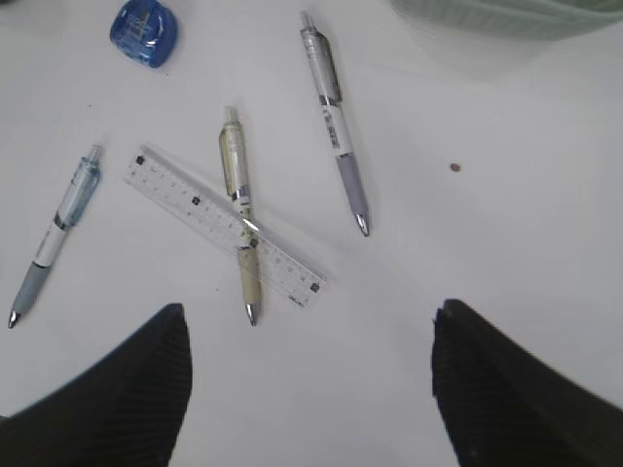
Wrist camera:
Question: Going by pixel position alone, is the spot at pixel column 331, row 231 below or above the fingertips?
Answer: In the image, the spot at pixel column 331, row 231 is above the fingertips.

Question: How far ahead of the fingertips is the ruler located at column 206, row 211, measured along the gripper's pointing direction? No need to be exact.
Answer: Around 20 cm forward.

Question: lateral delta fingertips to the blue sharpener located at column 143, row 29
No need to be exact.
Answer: Just about 10 cm to the left.

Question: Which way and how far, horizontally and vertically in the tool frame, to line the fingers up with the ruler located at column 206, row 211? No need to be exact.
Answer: Go 7 cm to the left and 6 cm down.

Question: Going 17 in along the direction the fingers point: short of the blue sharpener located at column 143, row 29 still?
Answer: no

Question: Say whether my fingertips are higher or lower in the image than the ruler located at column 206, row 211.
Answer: The fingertips are lower in the image.

